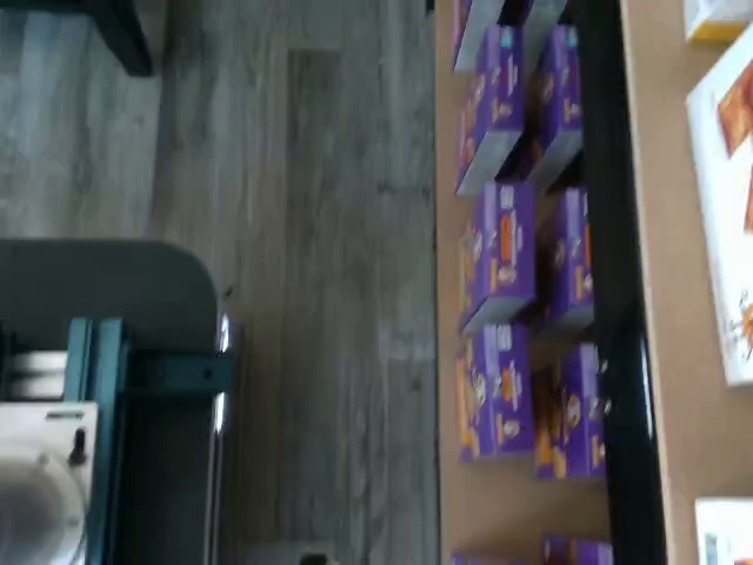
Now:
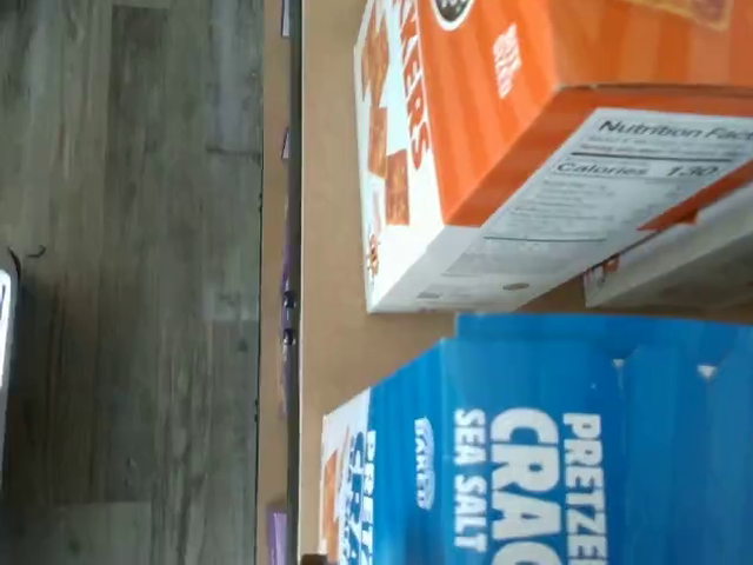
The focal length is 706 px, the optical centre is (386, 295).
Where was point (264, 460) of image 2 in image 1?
[448, 505]
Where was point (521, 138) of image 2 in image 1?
out of view
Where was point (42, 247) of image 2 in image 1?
[230, 287]
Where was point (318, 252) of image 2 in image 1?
[667, 318]
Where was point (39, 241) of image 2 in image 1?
[227, 281]
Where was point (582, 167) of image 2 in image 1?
out of view
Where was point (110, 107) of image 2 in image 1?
[287, 150]
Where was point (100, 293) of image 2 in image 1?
[282, 331]
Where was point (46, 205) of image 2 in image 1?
[231, 246]
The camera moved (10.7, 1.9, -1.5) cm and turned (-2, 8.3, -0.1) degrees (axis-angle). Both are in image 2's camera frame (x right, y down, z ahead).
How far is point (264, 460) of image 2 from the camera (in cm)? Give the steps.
Same point in image 1: (448, 505)
Lens distortion: small
With the camera's turn undone = (448, 505) rotated by (2, -8.3, 0.1) degrees = (345, 478)
Shift in x = 345 - 264 = 81 px
Pixels from centre = 345 - 386 = -41 px
Depth = (focal length * move right - pixels from centre * move ahead) / shift = (706 * 10.7 - (-41) * (-1.5)) / 81 = (7554.2 - 61.5) / 81 = 7492.7 / 81 = 92.5 cm
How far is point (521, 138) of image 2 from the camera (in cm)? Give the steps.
Same point in image 1: out of view, so can't triangulate
Estimated depth: about 15.4 cm
